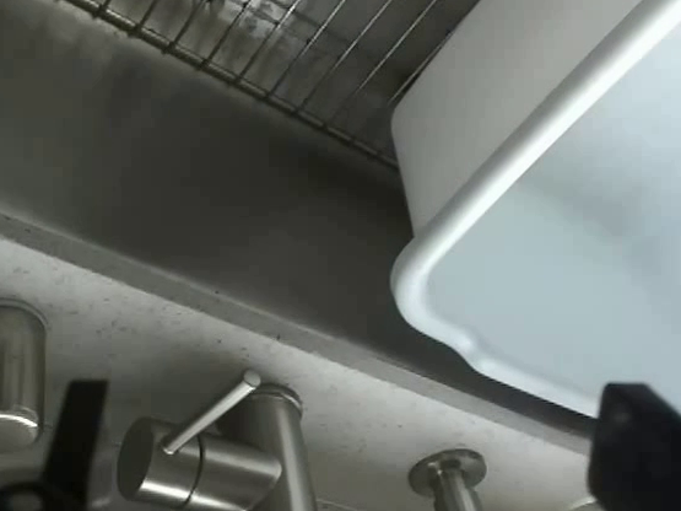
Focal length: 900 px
In this image, the depth of the spot at pixel x=515, y=383 is roughly 61.4 centimetres.
In this image, the depth of the spot at pixel x=432, y=206 is roughly 56.3 centimetres.
In this image, the depth of the spot at pixel x=552, y=506 is roughly 69.2 centimetres.
In this image, the depth of the spot at pixel x=284, y=58 is roughly 64.0 centimetres.
